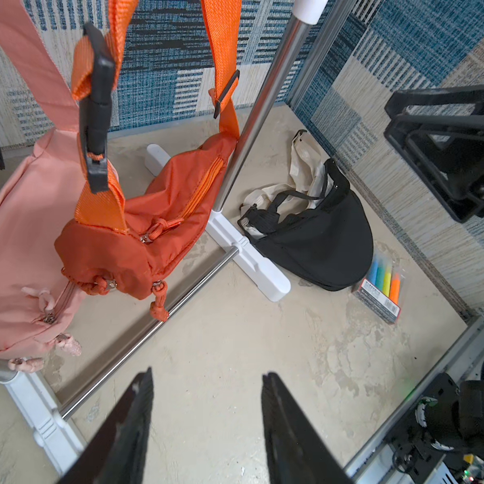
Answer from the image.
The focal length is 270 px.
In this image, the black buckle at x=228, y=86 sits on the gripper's right.
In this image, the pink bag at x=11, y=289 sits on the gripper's left.
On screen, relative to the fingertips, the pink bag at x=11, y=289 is higher.
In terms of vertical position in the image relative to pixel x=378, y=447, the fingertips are further up.
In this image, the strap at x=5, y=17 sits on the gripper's left.
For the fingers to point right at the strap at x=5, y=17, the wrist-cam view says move up.
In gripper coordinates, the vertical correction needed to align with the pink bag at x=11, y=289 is 9.5cm down.
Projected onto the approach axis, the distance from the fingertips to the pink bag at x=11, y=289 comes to 17.7cm.
